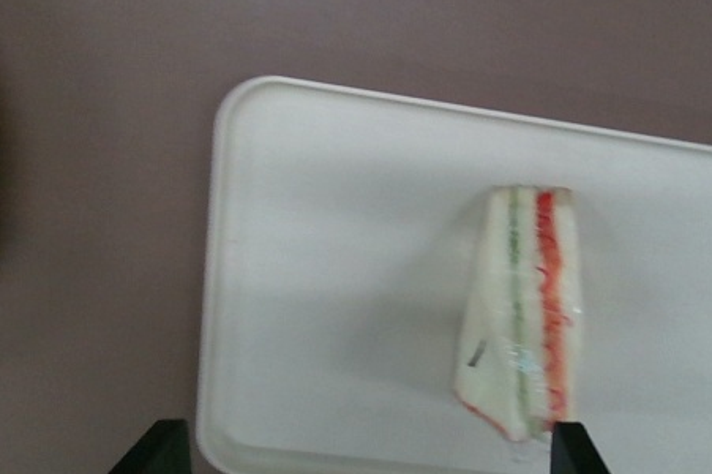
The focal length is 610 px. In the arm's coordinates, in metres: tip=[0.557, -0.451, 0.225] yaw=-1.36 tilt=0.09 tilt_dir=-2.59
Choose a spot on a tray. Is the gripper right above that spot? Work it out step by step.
Tray: at (338, 256)
Going straight down, the gripper lands at: (387, 228)
Offset right in the image ≈ -0.031 m
Offset up in the image ≈ -0.018 m
Image right, in the arm's axes = (cos(yaw), sin(yaw)) = (cos(-1.36), sin(-1.36)) = (0.209, -0.978)
Image up, in the arm's axes = (-sin(yaw), cos(yaw)) = (0.978, 0.209)
Move = offset right * image right + offset up * image up = -0.031 * (0.209, -0.978) + (-0.018) * (0.978, 0.209) = (-0.024, 0.027) m
New position = tip + move = (0.557, -0.451) + (-0.024, 0.027) = (0.533, -0.424) m
Length of the move = sqrt((-0.024)^2 + 0.027^2) = 0.036 m
Lined up (within 0.02 m)? 0.036 >= 0.02, so no
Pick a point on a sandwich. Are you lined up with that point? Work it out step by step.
Sandwich: at (526, 313)
Going straight down, the gripper lands at: (387, 228)
Offset right in the image ≈ 0.071 m
Offset up in the image ≈ -0.027 m
Image right, in the arm's axes = (cos(yaw), sin(yaw)) = (cos(-1.36), sin(-1.36)) = (0.209, -0.978)
Image up, in the arm's axes = (-sin(yaw), cos(yaw)) = (0.978, 0.209)
Move = offset right * image right + offset up * image up = 0.071 * (0.209, -0.978) + (-0.027) * (0.978, 0.209) = (-0.012, -0.075) m
New position = tip + move = (0.557, -0.451) + (-0.012, -0.075) = (0.545, -0.526) m
Length of the move = sqrt((-0.012)^2 + (-0.075)^2) = 0.076 m
Lined up (within 0.02 m)? 0.076 >= 0.02, so no
